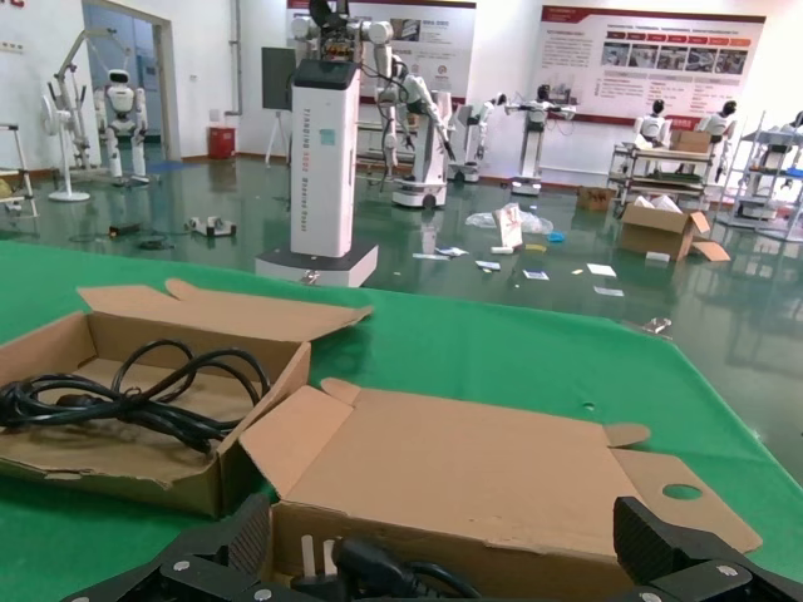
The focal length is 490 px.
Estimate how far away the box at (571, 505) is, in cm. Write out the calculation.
Actual span ≈ 30.6 cm
Edge pixels: (261, 471), (745, 525)
Apparent span = √((745 - 261)² + (525 - 471)²) = 487 px
Distance from the camera = focal length × actual span / apparent span = 490 × 30.6 / 487 = 30.8 cm
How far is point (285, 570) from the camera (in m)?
0.292
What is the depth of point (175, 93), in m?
6.076
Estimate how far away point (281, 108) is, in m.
6.796
